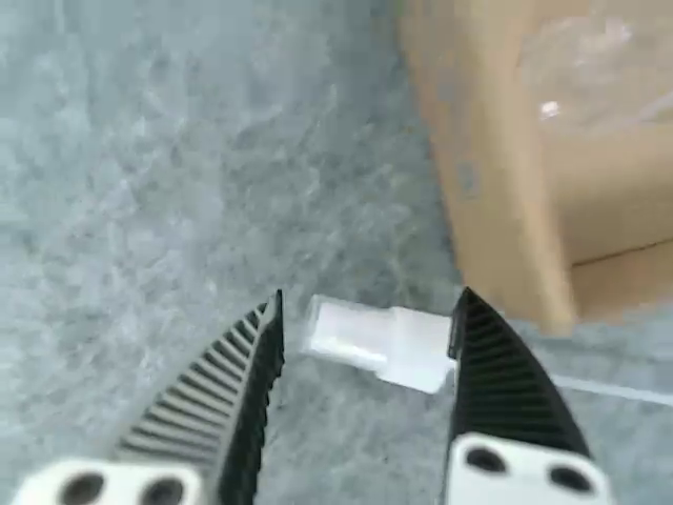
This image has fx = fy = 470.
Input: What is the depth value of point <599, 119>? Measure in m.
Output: about 0.160 m
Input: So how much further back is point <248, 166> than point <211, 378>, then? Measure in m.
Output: about 0.053 m
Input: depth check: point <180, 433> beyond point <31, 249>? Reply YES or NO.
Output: NO
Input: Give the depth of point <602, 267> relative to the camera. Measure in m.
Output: about 0.154 m
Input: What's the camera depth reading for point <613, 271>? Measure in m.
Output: about 0.150 m
